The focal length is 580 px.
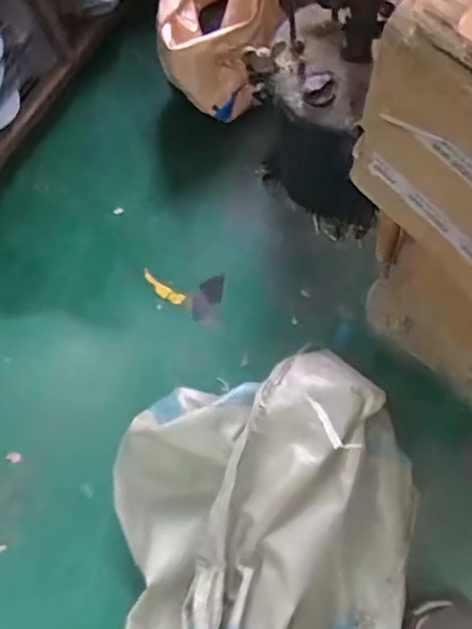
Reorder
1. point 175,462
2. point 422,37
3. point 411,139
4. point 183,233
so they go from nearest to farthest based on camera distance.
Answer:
point 422,37 < point 411,139 < point 175,462 < point 183,233

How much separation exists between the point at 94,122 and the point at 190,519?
1.127 meters

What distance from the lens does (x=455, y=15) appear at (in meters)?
0.686

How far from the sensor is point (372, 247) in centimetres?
148.1

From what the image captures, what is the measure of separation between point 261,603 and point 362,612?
19.6cm

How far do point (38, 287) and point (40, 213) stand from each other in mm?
235

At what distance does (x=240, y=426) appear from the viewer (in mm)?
1136

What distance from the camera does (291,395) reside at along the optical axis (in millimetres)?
1133

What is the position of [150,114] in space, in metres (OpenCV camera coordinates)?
(-0.260, -0.614, 1.749)

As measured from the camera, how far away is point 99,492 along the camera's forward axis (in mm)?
1356

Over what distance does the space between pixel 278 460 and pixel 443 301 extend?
0.489 meters

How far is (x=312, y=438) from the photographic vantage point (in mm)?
1115

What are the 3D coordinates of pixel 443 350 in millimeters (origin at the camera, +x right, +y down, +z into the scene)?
(481, 82, 1311)

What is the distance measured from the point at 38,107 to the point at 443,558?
148.9 centimetres

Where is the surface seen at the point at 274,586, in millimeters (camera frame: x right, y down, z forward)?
(73, 489, 1087)

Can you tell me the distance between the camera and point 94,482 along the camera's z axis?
1.358 metres

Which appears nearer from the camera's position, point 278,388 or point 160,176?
point 278,388

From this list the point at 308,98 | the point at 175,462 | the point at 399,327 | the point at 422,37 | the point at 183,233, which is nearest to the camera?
the point at 422,37

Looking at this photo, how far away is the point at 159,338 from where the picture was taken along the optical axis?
1408 millimetres

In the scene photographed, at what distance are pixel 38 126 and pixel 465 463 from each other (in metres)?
1.430

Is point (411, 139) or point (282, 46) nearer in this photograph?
point (411, 139)

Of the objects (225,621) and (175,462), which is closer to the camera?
(225,621)

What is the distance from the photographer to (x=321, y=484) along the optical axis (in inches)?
42.70
